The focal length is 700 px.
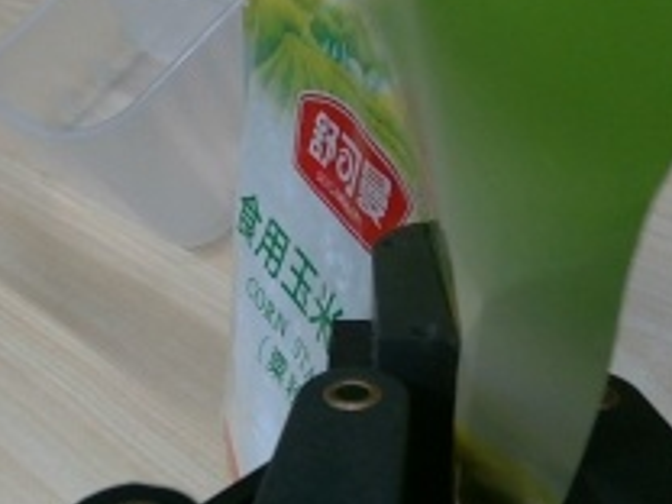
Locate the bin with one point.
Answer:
(121, 75)

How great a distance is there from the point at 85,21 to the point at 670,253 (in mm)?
285

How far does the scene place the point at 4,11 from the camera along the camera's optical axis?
42.7 centimetres

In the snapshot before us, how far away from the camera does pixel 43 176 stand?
346 millimetres

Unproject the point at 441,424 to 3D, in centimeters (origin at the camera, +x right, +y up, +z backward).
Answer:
(1.2, -2.0, -8.2)

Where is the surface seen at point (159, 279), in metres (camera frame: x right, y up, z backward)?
(-0.073, -0.011, -0.297)

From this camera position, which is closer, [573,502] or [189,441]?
[573,502]

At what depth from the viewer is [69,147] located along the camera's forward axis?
0.227 meters

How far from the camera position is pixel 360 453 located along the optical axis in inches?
2.57

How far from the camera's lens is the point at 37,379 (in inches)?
11.30

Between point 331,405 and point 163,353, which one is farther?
point 163,353

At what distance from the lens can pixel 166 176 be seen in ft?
0.814

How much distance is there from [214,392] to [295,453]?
20.6 cm

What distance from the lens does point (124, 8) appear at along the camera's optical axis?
1.137 feet

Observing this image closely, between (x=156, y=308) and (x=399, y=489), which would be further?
(x=156, y=308)

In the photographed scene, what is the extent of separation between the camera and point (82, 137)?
22.0cm

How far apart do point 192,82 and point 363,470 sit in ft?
0.619

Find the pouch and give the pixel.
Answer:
(525, 111)

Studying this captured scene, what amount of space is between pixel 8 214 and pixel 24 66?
0.070 metres
